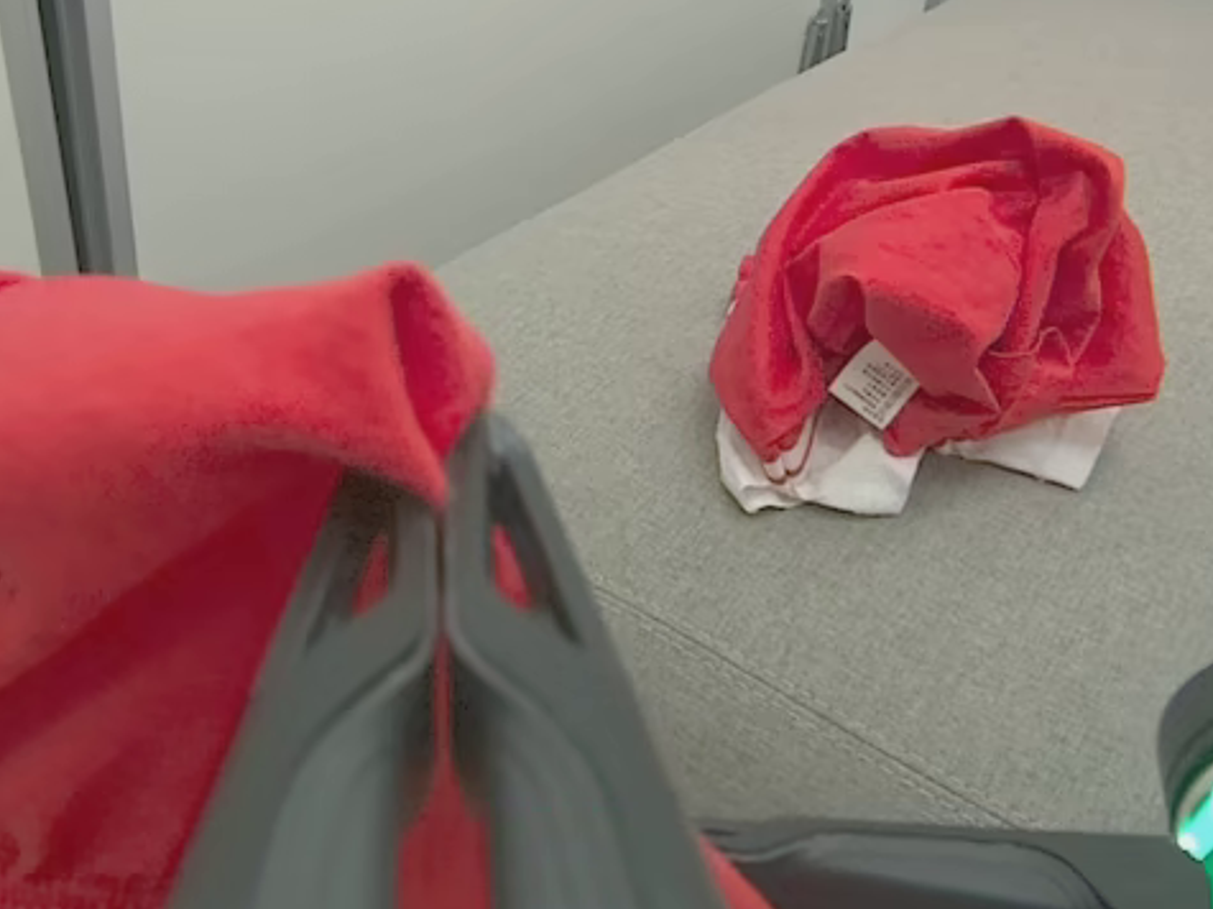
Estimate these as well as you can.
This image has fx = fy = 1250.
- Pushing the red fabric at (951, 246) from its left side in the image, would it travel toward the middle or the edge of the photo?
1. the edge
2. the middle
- 1
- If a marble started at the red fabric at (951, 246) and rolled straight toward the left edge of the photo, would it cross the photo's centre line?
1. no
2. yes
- 2
